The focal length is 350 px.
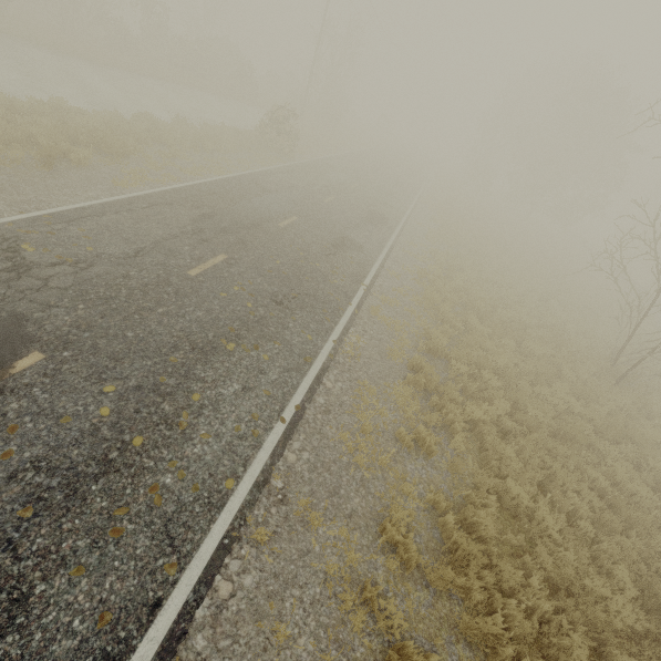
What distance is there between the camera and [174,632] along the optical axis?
3.63m

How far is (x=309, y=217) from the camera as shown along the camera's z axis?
1435 cm

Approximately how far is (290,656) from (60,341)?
5441 millimetres

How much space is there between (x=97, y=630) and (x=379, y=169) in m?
31.3

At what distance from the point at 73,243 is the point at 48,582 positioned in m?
6.68

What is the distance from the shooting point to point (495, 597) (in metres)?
5.09

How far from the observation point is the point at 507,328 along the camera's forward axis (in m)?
13.8

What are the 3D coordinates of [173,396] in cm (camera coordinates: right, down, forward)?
(-250, 106, 566)

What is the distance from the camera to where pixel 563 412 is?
1056cm

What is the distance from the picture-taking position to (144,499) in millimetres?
4394

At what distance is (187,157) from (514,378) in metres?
15.3

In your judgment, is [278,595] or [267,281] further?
[267,281]

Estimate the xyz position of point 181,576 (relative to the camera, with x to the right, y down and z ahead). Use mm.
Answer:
(-1686, 2780, 3972)

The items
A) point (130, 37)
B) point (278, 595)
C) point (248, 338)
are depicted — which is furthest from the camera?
point (130, 37)

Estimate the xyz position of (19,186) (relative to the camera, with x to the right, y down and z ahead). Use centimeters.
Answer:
(-780, -360, 909)

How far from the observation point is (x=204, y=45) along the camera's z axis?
1230 inches

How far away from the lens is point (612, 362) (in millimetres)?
13587

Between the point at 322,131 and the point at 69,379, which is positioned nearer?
the point at 69,379

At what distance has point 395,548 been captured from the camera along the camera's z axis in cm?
529

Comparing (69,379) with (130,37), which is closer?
(69,379)

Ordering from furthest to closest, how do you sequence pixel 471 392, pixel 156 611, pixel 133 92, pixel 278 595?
pixel 133 92 > pixel 471 392 > pixel 278 595 > pixel 156 611
